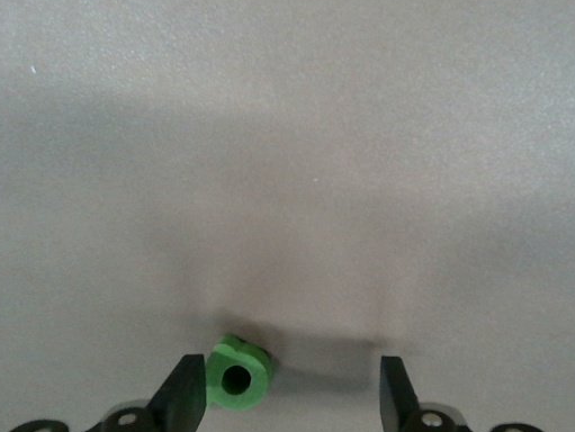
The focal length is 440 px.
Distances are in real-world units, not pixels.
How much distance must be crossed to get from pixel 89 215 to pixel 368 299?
10.3 cm

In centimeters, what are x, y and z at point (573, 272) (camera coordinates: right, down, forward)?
(10.1, 2.0, 14.6)

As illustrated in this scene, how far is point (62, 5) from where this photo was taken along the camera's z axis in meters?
0.147

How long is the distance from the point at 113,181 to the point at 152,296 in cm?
4.3

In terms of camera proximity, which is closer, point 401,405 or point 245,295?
point 401,405

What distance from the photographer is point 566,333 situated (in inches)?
5.89

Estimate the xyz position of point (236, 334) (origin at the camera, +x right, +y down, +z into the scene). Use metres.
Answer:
(-0.019, 0.044, 0.162)

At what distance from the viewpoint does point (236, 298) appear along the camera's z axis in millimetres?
159

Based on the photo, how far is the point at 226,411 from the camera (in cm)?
16.8

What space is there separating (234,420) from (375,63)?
140 mm

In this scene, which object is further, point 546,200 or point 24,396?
point 24,396

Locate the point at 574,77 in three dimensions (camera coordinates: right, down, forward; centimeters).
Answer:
(9.3, -4.5, 13.5)

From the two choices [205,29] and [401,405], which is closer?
[401,405]

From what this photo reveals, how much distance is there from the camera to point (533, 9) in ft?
0.435

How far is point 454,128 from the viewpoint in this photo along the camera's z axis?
0.141m

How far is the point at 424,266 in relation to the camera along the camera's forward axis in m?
0.150

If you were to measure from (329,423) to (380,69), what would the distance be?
131mm

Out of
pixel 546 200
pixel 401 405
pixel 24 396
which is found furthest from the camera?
pixel 24 396

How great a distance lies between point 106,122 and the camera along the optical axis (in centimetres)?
15.2

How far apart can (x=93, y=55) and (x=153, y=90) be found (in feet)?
0.073

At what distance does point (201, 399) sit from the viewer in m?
0.156

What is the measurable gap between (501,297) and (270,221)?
0.087 m

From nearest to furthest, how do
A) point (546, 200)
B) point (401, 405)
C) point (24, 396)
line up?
point (401, 405), point (546, 200), point (24, 396)
